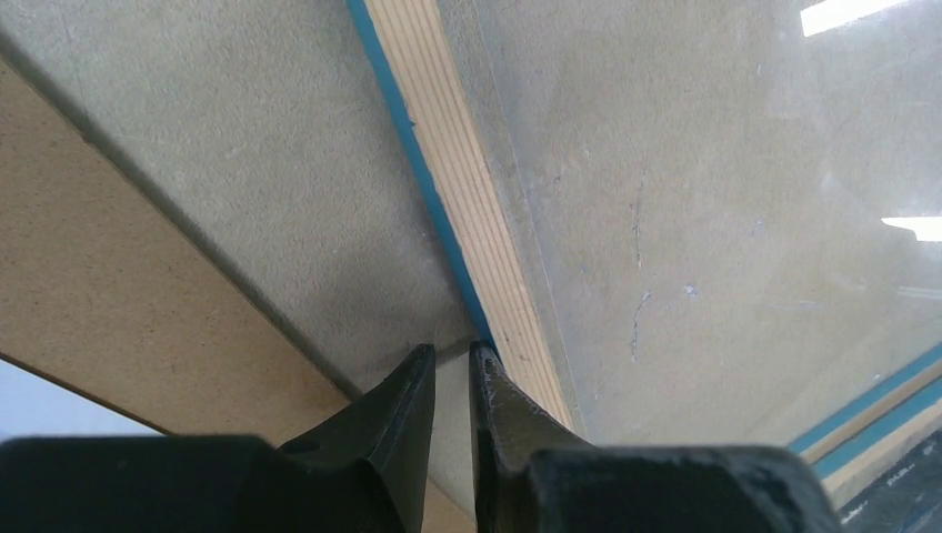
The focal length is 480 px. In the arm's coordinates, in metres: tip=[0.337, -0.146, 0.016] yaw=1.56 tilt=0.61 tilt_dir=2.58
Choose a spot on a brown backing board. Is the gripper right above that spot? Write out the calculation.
Brown backing board: pixel (129, 321)
Spot straight below the gripper: (449, 345)
Offset right in the picture ≈ -0.081 m
Offset up in the picture ≈ 0.023 m
Picture right, in the arm's axes = (cos(yaw), sin(yaw)) = (cos(1.56), sin(1.56)) = (0.011, 1.000)
Picture up, in the arm's axes = (-sin(yaw), cos(yaw)) = (-1.000, 0.011)
Move = offset right × picture right + offset up × picture up = -0.081 × (0.011, 1.000) + 0.023 × (-1.000, 0.011) = (-0.024, -0.081) m
New position = tip + move = (0.337, -0.146) + (-0.024, -0.081) = (0.313, -0.227) m
Distance to move = √((-0.024)² + (-0.081)²) = 0.084 m
Lined up (within 0.02 m)? 0.084 ≥ 0.02, so no
